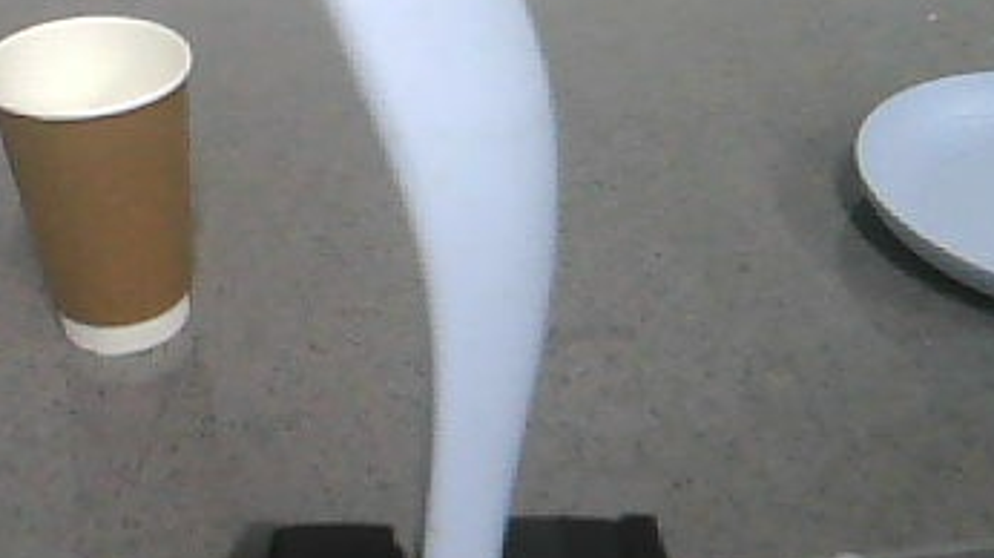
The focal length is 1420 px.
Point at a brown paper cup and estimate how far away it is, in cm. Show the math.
Position in the image: (87, 84)
Opposite edges: (84, 18), (84, 346)
Size in the image = 346 - 18 = 328 px
Real size ≈ 14.6 cm
Depth = focal length * real size / size in the image = 1420 * 14.6 / 328 = 63.2 cm
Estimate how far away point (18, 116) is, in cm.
55.9
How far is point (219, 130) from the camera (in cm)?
81.1
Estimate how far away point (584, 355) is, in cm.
64.1
